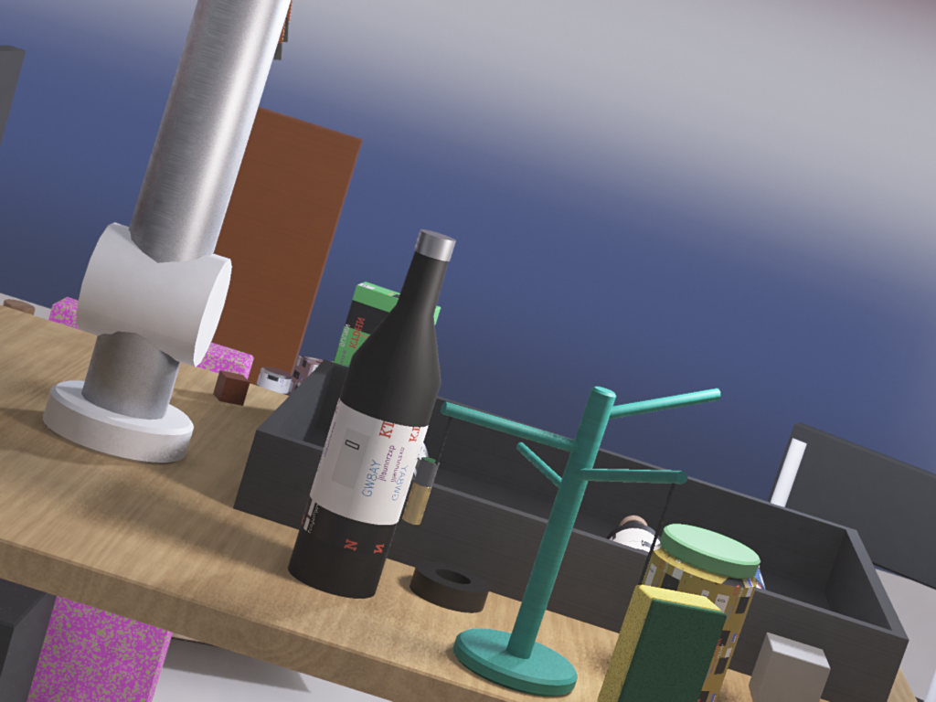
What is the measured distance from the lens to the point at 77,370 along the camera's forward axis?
207.1cm

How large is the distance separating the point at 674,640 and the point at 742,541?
2.433 ft

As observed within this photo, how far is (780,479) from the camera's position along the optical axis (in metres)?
3.62

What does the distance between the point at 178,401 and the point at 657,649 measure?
2.719 ft

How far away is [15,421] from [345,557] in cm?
39.4

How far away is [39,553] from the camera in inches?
58.68

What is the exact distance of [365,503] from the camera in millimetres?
1591

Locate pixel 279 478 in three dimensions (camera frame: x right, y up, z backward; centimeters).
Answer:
(-16.7, -11.3, -174.7)

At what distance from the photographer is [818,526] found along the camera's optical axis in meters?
2.11

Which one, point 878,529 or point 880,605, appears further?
point 878,529

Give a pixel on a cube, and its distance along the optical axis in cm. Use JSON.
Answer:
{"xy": [231, 388], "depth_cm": 213.3}

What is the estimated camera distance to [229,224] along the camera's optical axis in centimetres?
520.0

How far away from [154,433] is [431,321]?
34.1 centimetres

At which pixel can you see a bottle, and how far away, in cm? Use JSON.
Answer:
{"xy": [375, 438], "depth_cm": 158.1}

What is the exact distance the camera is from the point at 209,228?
1.80m

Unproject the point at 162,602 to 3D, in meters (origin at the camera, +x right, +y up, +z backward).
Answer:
(-0.230, -0.190, -1.491)

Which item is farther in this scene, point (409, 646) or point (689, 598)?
point (409, 646)

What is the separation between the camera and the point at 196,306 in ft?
5.84

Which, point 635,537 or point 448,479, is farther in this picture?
point 448,479
